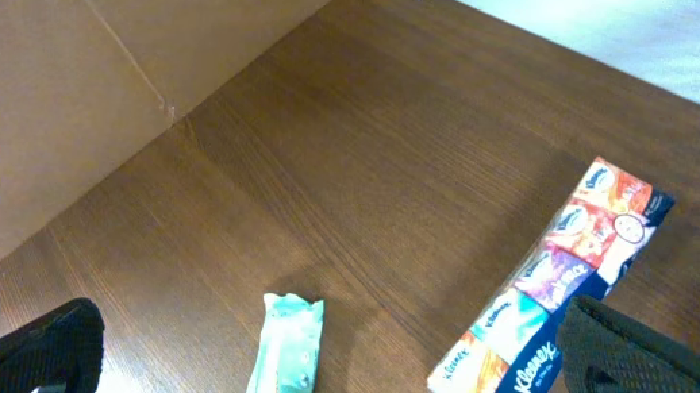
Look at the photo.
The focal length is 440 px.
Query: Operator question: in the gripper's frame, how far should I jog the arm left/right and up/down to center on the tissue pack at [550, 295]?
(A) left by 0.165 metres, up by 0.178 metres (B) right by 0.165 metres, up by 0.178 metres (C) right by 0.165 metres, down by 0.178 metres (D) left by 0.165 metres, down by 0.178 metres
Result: (C) right by 0.165 metres, down by 0.178 metres
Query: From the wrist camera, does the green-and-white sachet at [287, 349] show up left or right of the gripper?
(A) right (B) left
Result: (B) left
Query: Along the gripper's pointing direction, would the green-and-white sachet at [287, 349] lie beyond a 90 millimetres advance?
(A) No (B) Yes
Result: (B) Yes
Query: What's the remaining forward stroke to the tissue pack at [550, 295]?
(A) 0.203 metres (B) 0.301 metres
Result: (A) 0.203 metres
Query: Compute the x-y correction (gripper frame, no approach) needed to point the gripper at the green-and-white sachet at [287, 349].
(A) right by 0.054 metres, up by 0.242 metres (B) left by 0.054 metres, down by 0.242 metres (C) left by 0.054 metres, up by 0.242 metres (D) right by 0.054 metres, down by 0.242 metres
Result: (B) left by 0.054 metres, down by 0.242 metres
